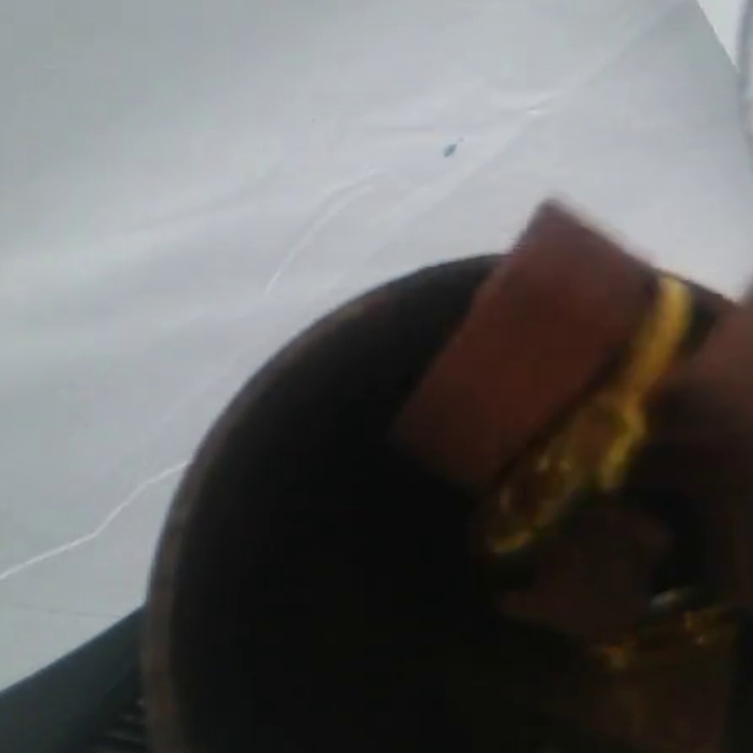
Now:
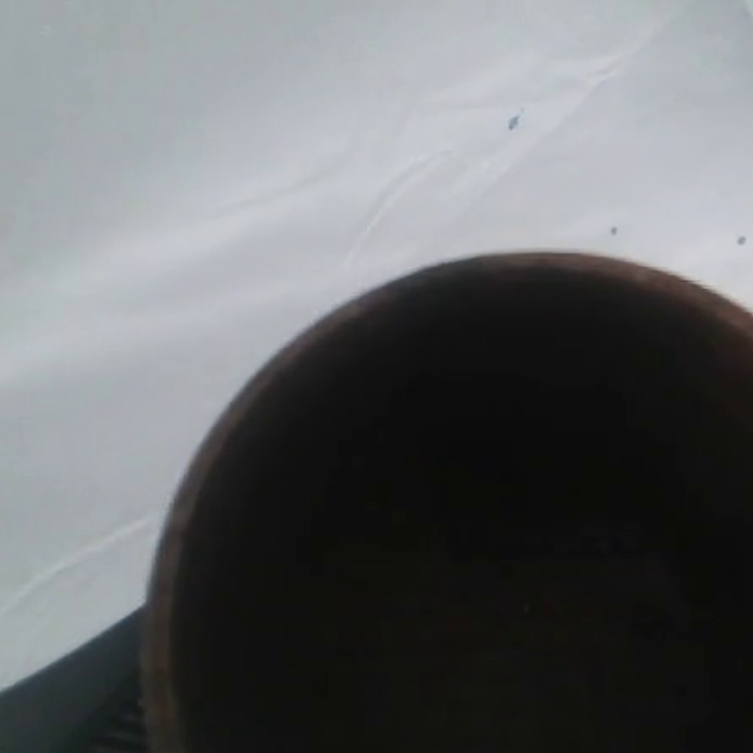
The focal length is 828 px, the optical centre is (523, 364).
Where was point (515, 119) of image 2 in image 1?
[452, 147]
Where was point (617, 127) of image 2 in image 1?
[554, 161]
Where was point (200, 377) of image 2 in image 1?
[107, 402]
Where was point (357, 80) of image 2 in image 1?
[288, 99]
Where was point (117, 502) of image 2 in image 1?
[11, 533]
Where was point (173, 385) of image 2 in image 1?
[77, 410]
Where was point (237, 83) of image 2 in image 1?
[158, 95]
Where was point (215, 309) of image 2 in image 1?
[126, 331]
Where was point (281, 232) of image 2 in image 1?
[201, 252]
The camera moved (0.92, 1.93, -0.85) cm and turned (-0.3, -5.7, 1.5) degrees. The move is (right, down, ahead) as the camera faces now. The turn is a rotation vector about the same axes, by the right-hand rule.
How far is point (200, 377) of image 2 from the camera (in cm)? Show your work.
Match in image 1: (107, 402)
Lens distortion: small
Corrected for the turn = (107, 402) rotated by (0.3, 5.7, -1.5) degrees = (207, 405)
Parallax in y = 405 - 377 = 28 px
Pixels from centre = 405 - 364 = 41 px
Depth = (focal length × move down - pixels from centre × move ahead) / parallax = (828 × 1.93 - 41 × (-0.85)) / 28 = (1598.04 - (-34.85)) / 28 = 1632.89 / 28 = 58.3 cm
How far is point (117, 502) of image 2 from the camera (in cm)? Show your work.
Match in image 1: (11, 533)
Lens distortion: small
Corrected for the turn = (11, 533) rotated by (0.3, 5.7, -1.5) degrees = (123, 531)
Parallax in y = 531 - 502 = 29 px
Pixels from centre = 531 - 364 = 167 px
Depth = (focal length × move down - pixels from centre × move ahead) / parallax = (828 × 1.93 - 167 × (-0.85)) / 29 = (1598.04 - (-141.95)) / 29 = 1739.99 / 29 = 60.0 cm
